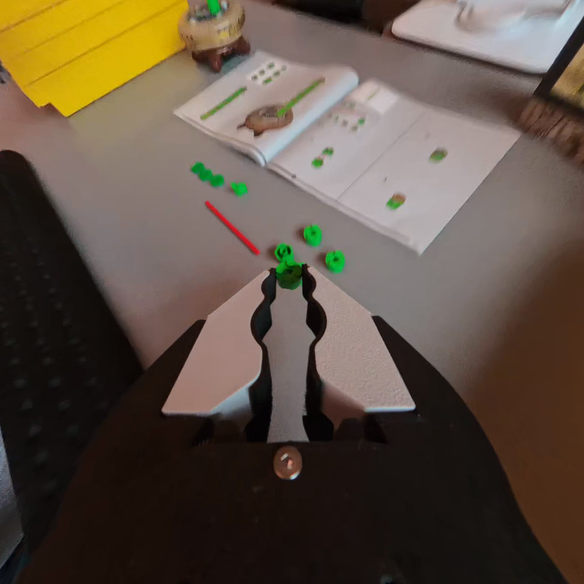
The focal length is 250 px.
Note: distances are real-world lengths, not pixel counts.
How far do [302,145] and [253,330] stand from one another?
0.261m

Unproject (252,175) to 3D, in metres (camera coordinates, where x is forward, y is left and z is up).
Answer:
(0.277, 0.044, 0.131)

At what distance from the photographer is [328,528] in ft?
0.137

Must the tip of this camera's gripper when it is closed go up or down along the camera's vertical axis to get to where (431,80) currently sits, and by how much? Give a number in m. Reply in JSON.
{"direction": "up", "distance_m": 0.246}

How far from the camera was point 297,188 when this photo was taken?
259 millimetres

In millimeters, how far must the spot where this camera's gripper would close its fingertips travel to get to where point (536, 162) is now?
263

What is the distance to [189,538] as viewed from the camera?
0.134 ft

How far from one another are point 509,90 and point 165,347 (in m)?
0.446

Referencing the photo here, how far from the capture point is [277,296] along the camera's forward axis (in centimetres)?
21.1

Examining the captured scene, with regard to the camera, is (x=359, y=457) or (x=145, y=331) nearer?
(x=359, y=457)

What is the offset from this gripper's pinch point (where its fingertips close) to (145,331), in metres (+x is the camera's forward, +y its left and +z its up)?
(0.063, 0.127, -0.048)

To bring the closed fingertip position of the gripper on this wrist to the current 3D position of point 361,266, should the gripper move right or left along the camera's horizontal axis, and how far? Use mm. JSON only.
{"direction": "right", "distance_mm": 62}

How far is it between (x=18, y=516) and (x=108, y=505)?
1.065 ft

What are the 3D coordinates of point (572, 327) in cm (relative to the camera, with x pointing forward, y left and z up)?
(16.8, -19.2, -2.4)

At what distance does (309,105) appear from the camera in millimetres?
294

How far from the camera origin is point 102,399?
0.175 m

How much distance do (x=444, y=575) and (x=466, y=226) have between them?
0.237 meters

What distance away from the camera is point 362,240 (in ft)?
0.727

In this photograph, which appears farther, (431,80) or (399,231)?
(431,80)

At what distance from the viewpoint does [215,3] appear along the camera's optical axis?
0.335m

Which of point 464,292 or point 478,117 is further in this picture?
point 478,117

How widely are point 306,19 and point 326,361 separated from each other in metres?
0.584

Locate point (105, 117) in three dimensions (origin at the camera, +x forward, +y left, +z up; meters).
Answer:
(0.376, 0.287, 0.267)

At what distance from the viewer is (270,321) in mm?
113

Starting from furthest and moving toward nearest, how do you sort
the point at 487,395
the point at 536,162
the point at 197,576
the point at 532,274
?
the point at 536,162, the point at 532,274, the point at 487,395, the point at 197,576

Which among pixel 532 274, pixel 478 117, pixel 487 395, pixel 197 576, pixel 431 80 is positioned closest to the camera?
pixel 197 576

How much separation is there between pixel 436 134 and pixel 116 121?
1.437 ft
